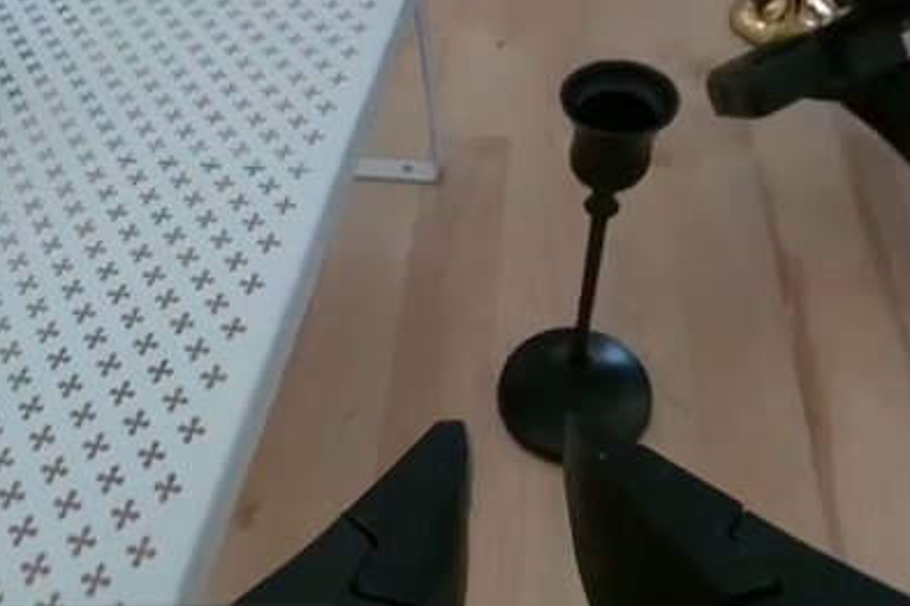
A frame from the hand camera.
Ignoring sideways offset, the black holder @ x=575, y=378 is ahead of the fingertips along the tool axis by 20.9 centimetres.
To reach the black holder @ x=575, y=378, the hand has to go right.
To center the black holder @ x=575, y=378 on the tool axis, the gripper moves 5.0 centimetres right and 8.7 centimetres down.
